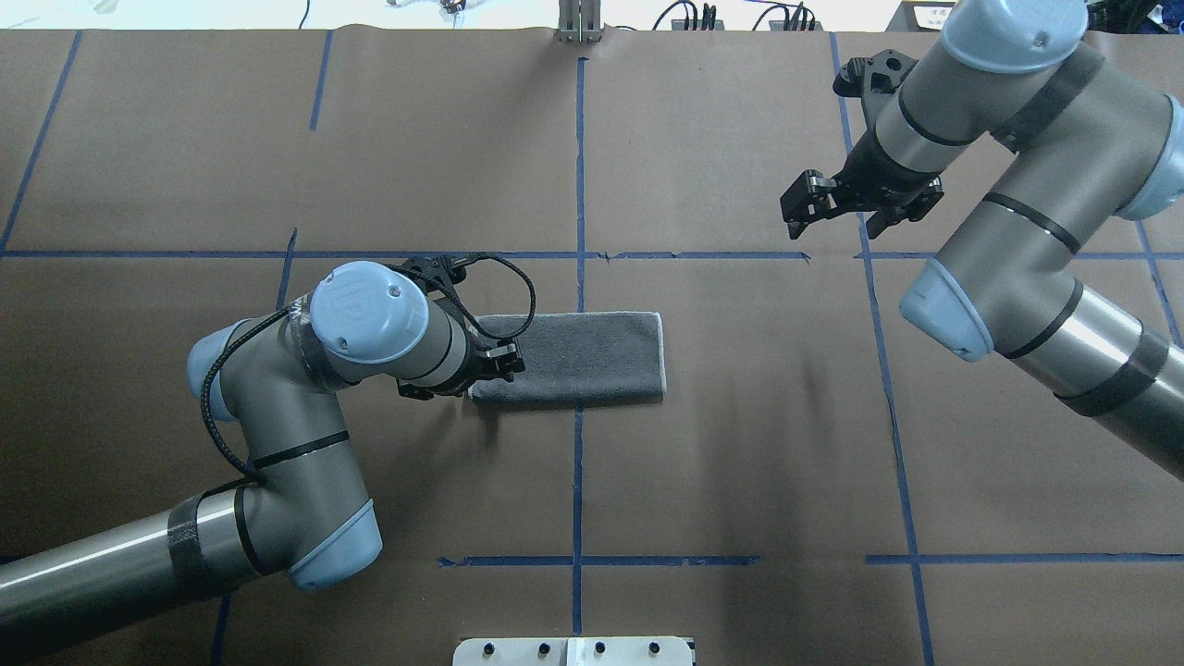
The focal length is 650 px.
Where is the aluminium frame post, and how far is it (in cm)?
(579, 20), 99.1 cm
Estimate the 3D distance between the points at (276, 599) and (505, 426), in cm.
32.2
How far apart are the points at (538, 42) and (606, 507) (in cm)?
72.1
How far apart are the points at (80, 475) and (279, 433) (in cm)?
48.5
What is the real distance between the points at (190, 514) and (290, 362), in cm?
13.7
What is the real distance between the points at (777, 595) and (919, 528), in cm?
19.2
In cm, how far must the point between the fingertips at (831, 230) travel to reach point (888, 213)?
7.7
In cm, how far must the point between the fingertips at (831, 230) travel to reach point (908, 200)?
13.0
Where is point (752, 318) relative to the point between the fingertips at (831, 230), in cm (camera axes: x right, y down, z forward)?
-5.5, 9.6, 13.6
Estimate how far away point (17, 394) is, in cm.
82.0
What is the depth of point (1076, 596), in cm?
74.9
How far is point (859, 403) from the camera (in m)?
0.825
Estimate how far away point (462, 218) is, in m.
0.922
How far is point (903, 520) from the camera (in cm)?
77.6
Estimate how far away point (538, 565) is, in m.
0.756
